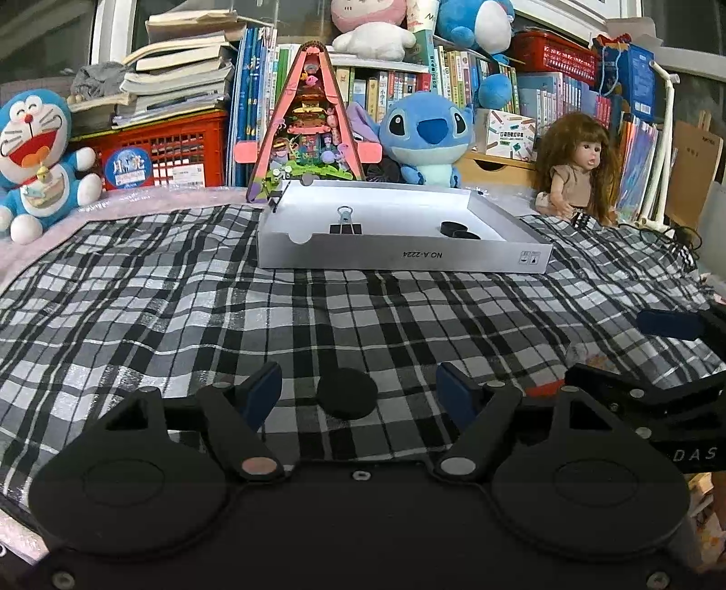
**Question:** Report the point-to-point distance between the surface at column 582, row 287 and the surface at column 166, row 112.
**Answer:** about 0.622 m

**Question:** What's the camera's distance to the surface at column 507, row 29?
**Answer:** about 0.527 m

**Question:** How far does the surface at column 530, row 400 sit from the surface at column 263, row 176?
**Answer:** about 0.460 m

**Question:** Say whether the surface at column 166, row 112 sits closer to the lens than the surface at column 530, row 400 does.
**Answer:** no

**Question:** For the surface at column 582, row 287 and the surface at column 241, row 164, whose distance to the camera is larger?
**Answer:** the surface at column 241, row 164

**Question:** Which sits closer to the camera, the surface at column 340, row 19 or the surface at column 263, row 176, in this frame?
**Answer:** the surface at column 263, row 176

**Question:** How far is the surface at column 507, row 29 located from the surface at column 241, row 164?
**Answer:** about 0.631 m

